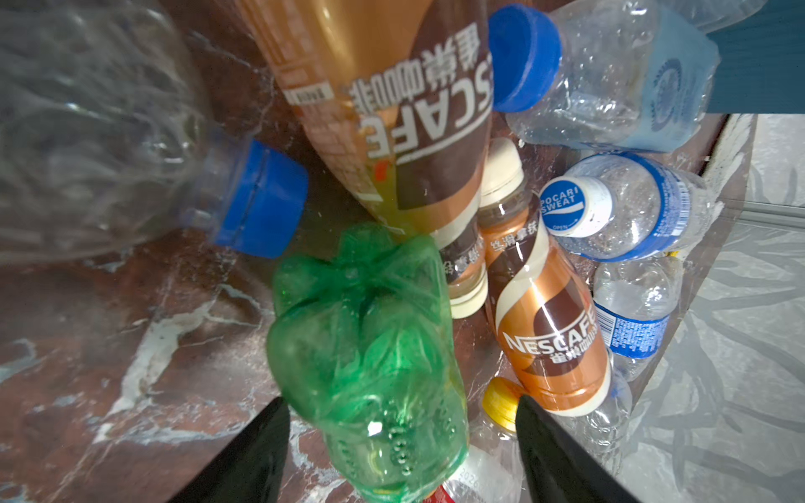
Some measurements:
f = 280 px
Operator: In top-left-origin pixel coordinates, would checking whether the y of the green bottle at (359,346) is below the y of the blue cap at (258,227) numerically return true? Answer in JSON.
Robot: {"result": "no"}
Operator: Would a depth camera at this viewpoint give the blue-capped bottle at (605,68) a greater depth reading than the blue cap at (258,227)? Answer in JSON.
Robot: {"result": "yes"}
Operator: Suppose the image were accidentally flipped horizontally. Would the green bottle at (359,346) then show up to the right or left of the blue-capped bottle at (605,68)? Answer in JSON.
Robot: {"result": "right"}
Operator: The blue cap at (258,227) is not as close as the blue-capped bottle at (605,68) to which side edge of the photo, left or right? Answer in JSON.
Robot: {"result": "right"}
Operator: Moving the blue-capped bottle at (605,68) and the blue cap at (258,227) only sideways so that one eclipses the other as seen from the camera, which does the eclipsing, the blue cap at (258,227) or the blue-capped bottle at (605,68)? Answer in JSON.
Robot: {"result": "the blue cap"}
